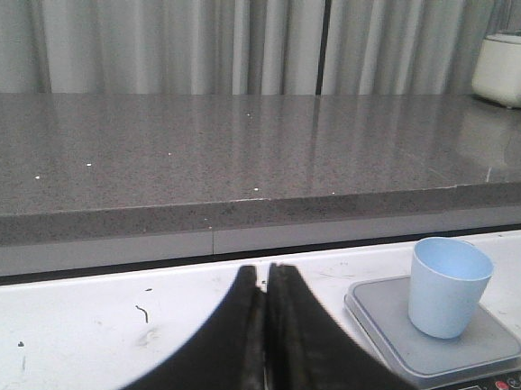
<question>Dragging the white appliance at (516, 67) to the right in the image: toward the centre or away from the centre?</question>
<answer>Away from the centre</answer>
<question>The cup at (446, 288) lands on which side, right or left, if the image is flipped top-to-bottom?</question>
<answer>Right</answer>
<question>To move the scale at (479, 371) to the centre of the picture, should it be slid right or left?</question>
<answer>Left</answer>
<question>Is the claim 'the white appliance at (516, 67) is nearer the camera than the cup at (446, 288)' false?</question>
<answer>Yes</answer>
